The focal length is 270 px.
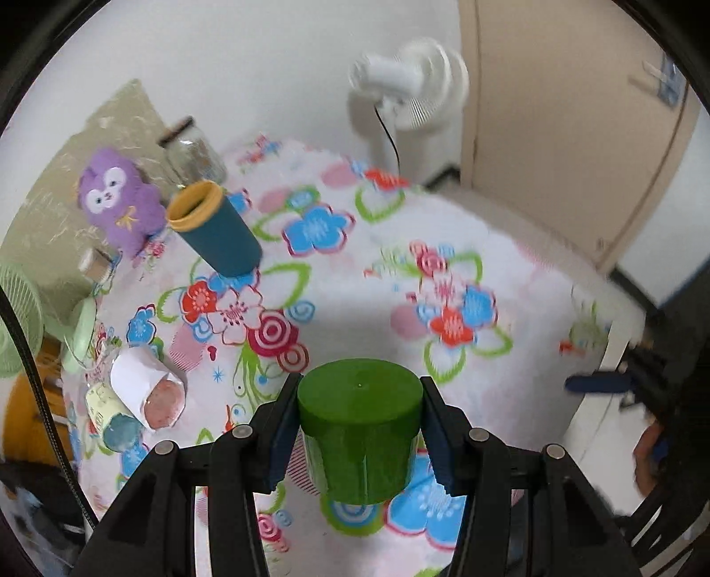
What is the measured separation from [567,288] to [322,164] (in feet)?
1.17

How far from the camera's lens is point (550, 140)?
0.70 m

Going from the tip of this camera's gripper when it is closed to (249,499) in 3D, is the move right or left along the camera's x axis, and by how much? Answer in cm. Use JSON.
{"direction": "left", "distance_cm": 2.8}

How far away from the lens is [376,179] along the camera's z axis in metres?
0.32

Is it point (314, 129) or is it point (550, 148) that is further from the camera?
point (550, 148)

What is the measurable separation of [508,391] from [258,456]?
0.19 meters

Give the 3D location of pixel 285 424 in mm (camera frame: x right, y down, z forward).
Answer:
(-25, 40, 87)

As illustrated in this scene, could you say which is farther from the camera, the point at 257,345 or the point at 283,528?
the point at 257,345

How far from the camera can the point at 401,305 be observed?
23.9cm

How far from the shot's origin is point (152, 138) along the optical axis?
344mm

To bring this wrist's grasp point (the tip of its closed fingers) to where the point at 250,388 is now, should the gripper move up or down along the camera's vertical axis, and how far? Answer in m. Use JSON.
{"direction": "down", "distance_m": 0.038}

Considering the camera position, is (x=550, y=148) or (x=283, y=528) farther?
(x=550, y=148)

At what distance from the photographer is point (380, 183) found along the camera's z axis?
0.32 metres

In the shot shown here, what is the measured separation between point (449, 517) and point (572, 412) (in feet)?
0.44

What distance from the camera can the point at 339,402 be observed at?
0.312 feet

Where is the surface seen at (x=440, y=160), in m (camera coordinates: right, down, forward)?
(0.406, -0.727, 1.145)

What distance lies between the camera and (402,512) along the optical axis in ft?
0.54

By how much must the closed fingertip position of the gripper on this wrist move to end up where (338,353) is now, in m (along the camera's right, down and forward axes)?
(-0.016, 0.003, 0.101)

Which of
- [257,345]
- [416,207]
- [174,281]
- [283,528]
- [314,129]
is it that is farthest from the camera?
[314,129]

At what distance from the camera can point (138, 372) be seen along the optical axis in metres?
0.20

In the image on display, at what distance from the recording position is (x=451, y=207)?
0.28 m

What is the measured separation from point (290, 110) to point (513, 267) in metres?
0.63

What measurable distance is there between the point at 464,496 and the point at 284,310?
9.10 inches

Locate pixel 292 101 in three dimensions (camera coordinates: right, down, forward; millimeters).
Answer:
(-160, -513, 515)

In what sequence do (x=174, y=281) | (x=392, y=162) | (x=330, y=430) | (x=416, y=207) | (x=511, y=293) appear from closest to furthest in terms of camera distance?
(x=330, y=430)
(x=511, y=293)
(x=416, y=207)
(x=174, y=281)
(x=392, y=162)

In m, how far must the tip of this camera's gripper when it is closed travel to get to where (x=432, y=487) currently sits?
0.12

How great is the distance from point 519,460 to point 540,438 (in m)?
0.15
